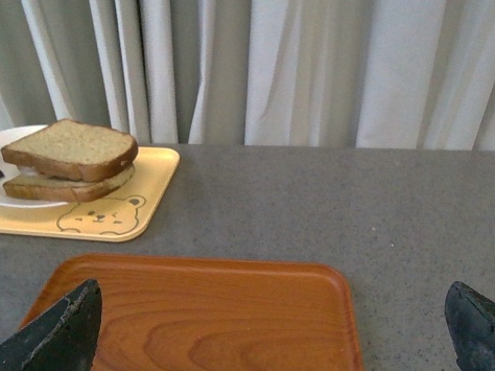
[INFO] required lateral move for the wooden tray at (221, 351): left
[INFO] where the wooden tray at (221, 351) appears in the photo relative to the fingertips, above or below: below
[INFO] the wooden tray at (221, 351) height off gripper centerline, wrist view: down by 0.230 m
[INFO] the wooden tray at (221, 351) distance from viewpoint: 0.366 m
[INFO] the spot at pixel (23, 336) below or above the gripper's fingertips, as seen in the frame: below
